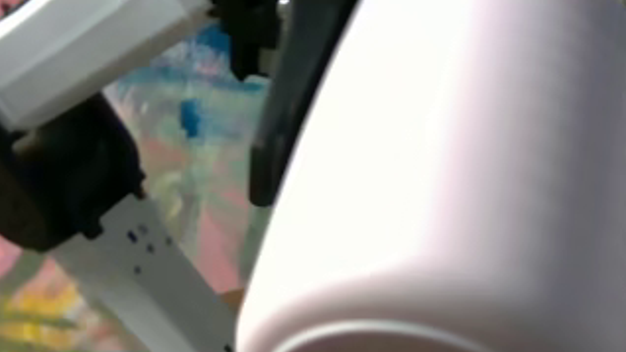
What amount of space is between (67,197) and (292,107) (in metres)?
0.312

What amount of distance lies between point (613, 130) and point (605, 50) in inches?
0.61

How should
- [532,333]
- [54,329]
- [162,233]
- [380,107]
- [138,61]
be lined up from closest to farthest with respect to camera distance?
[532,333], [380,107], [138,61], [162,233], [54,329]

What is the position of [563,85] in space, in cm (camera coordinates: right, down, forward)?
(3.8, -1.4, 9.5)

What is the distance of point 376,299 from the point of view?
3.06 inches

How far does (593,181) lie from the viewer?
8.8cm

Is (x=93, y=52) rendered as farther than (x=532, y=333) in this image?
Yes

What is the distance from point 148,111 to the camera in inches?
40.84

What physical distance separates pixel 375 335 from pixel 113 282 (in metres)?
0.369

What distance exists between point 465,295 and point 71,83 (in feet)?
1.018

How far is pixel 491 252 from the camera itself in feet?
0.253

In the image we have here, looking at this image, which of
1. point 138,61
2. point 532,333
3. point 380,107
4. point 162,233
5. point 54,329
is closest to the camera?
point 532,333

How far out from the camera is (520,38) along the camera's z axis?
9.7cm

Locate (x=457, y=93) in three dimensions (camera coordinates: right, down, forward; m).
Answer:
(0.021, -0.012, 0.092)

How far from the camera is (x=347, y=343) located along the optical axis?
0.083 meters

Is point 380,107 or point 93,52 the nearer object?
point 380,107

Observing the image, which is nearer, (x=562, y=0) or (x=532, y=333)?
(x=532, y=333)

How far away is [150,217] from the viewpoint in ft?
1.475

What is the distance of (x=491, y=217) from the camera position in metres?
0.080

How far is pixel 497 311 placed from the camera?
0.072 m

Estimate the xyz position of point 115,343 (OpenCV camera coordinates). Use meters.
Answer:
(-0.367, 0.315, 1.206)

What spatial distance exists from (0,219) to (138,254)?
3.30 inches

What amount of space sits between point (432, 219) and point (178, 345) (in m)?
0.388
